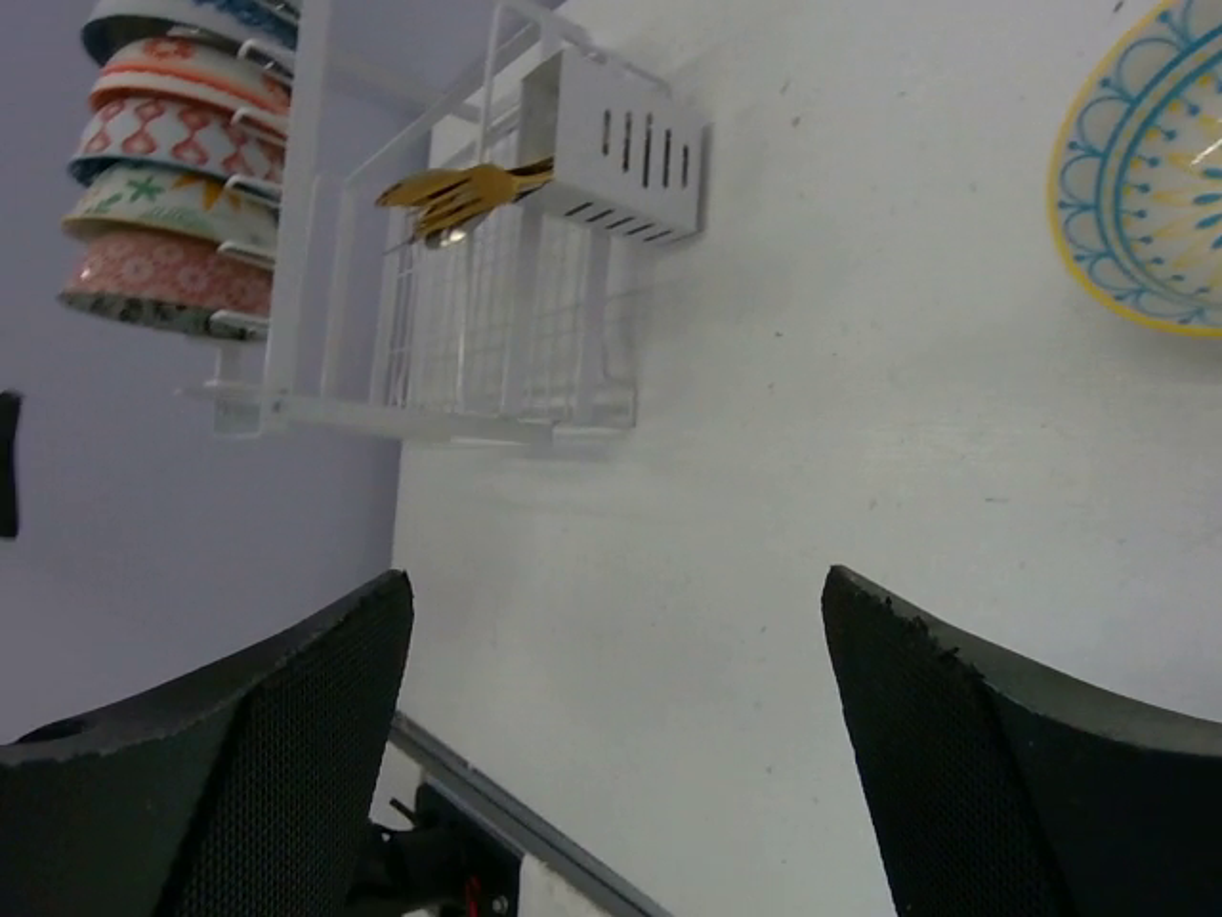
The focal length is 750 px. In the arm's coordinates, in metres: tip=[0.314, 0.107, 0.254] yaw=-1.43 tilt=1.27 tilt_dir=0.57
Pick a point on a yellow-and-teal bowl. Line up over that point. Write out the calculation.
Yellow-and-teal bowl: pixel (1146, 172)
Spot straight below the gripper: (1112, 580)
Offset right in the image ~ 0.035 m
Offset up in the image ~ 0.150 m
Image right, in the arm's axes = (cos(yaw), sin(yaw)) = (cos(-1.43), sin(-1.43)) = (0.140, -0.990)
Image up, in the arm's axes = (-sin(yaw), cos(yaw)) = (0.990, 0.140)
Move = offset right * image right + offset up * image up = 0.035 * (0.140, -0.990) + 0.150 * (0.990, 0.140) = (0.153, -0.014) m
Goal = tip + move = (0.314, 0.107) + (0.153, -0.014) = (0.467, 0.093) m
Length of the move = sqrt(0.153**2 + (-0.014)**2) = 0.154 m
Lined up already (within 0.02 m)? 0.154 >= 0.02, so no
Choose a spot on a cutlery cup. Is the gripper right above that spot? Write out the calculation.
Cutlery cup: pixel (621, 163)
Spot straight below the gripper: (1112, 580)
Offset right in the image ~ -0.207 m
Offset up in the image ~ 0.251 m
Image right, in the arm's axes = (cos(yaw), sin(yaw)) = (cos(-1.43), sin(-1.43)) = (0.140, -0.990)
Image up, in the arm's axes = (-sin(yaw), cos(yaw)) = (0.990, 0.140)
Move = offset right * image right + offset up * image up = -0.207 * (0.140, -0.990) + 0.251 * (0.990, 0.140) = (0.220, 0.240) m
Goal = tip + move = (0.314, 0.107) + (0.220, 0.240) = (0.534, 0.347) m
Length of the move = sqrt(0.220**2 + 0.240**2) = 0.326 m
Lined up (within 0.02 m)? 0.326 >= 0.02, so no
